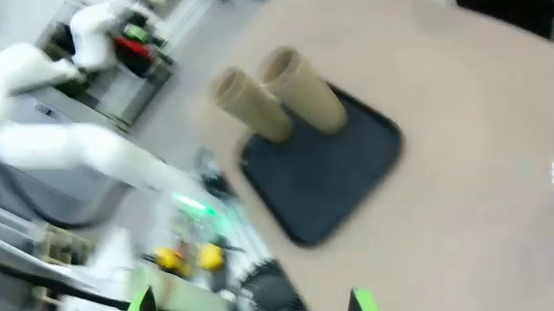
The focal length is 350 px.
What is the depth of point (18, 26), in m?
3.056
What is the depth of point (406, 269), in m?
0.438
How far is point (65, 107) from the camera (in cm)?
359.3
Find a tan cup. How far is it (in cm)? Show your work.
Position in the image: (324, 110)
Endpoints: (267, 57), (343, 125)
Apparent span = √((343 - 267)² + (125 - 57)²) = 102 px
Physical span ≈ 18.2 cm
Distance from the camera = focal length · physical span / apparent span = 350 · 18.2 / 102 = 62.5 cm
